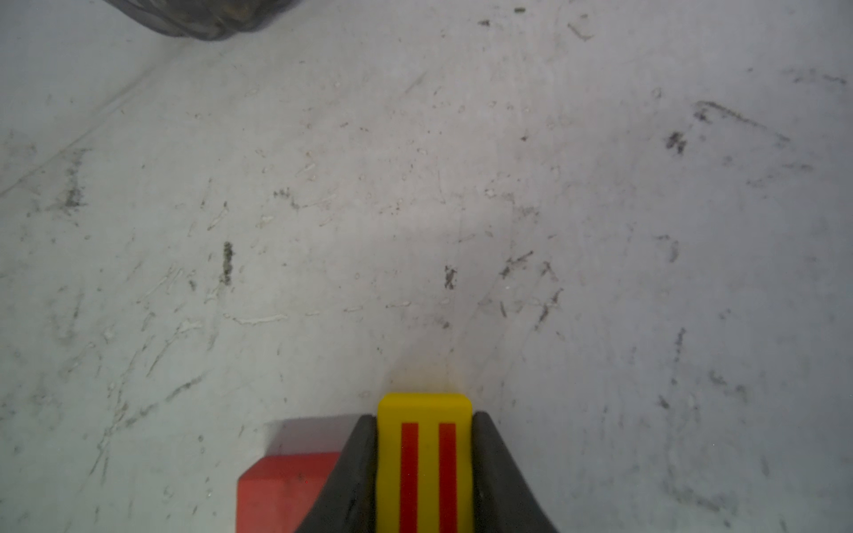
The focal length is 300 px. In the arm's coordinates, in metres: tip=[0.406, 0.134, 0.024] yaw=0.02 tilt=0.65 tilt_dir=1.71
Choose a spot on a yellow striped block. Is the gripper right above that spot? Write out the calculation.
Yellow striped block: pixel (424, 465)
Where the gripper would land: (418, 429)
Offset right in the picture ~ 0.003 m
Offset up in the picture ~ -0.006 m
Picture right, in the arm's axes = (cos(yaw), sin(yaw)) = (cos(0.02), sin(0.02)) = (1.000, 0.020)
Picture up, in the arm's axes = (-sin(yaw), cos(yaw)) = (-0.020, 1.000)
Move = offset right * picture right + offset up * picture up = 0.003 * (1.000, 0.020) + (-0.006) * (-0.020, 1.000) = (0.003, -0.006) m
New position = tip + move = (0.406, 0.134) + (0.003, -0.006) = (0.409, 0.128) m
Distance to move = sqrt(0.003**2 + (-0.006)**2) = 0.007 m
Lined up (within 0.02 m)? 0.007 < 0.02, so yes
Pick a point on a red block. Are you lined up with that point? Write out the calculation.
Red block: pixel (285, 489)
Where the gripper would land: (418, 429)
Offset right in the picture ~ -0.038 m
Offset up in the picture ~ -0.015 m
Picture right, in the arm's axes = (cos(yaw), sin(yaw)) = (cos(0.02), sin(0.02)) = (1.000, 0.020)
Picture up, in the arm's axes = (-sin(yaw), cos(yaw)) = (-0.020, 1.000)
Move = offset right * picture right + offset up * picture up = -0.038 * (1.000, 0.020) + (-0.015) * (-0.020, 1.000) = (-0.038, -0.016) m
New position = tip + move = (0.406, 0.134) + (-0.038, -0.016) = (0.368, 0.118) m
Distance to move = sqrt((-0.038)**2 + (-0.016)**2) = 0.041 m
Lined up (within 0.02 m)? 0.041 >= 0.02, so no
